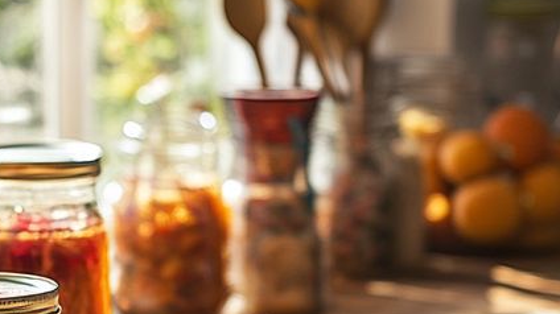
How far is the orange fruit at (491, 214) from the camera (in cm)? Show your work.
Opposite edges: (487, 175), (487, 246)
Real span ≈ 8.1 cm
Span in pixels = 246 - 175 = 71 px
Focal length ≈ 1850 px
Depth = focal length * real span / span in pixels = 1850 * 8.1 / 71 = 211.1 cm
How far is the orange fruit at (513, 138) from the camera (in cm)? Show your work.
Opposite edges: (500, 107), (538, 163)
Real span ≈ 8.1 cm
Span in pixels = sqrt((538 - 500)^2 + (163 - 107)^2) = 68 px
Depth = focal length * real span / span in pixels = 1850 * 8.1 / 68 = 220.4 cm
